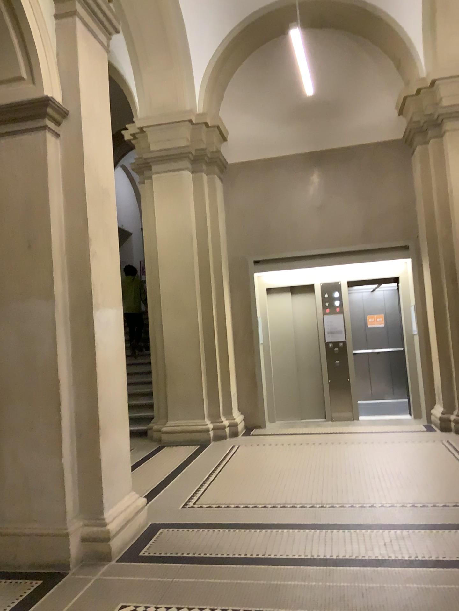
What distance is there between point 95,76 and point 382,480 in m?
4.20

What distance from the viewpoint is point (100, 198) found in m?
3.82

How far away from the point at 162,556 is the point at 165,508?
1002 mm

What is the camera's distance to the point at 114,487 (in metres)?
3.86

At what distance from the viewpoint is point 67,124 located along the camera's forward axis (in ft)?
12.2

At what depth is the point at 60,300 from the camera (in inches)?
140

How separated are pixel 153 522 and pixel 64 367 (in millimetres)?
1527

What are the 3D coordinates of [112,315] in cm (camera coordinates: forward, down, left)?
(383, 12, 88)

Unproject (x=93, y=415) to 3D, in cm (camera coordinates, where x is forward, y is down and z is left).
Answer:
(362, 83, 97)

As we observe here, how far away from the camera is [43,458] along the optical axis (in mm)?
3479

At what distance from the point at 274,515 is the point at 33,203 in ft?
9.94

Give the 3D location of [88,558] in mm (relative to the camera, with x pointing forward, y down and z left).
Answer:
(3436, 1760, 948)

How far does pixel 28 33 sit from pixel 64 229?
1373 mm

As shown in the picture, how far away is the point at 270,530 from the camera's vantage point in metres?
3.76

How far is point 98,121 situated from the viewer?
393 centimetres

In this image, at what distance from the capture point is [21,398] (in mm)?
3543

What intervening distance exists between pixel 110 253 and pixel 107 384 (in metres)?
0.99

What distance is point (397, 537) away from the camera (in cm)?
346
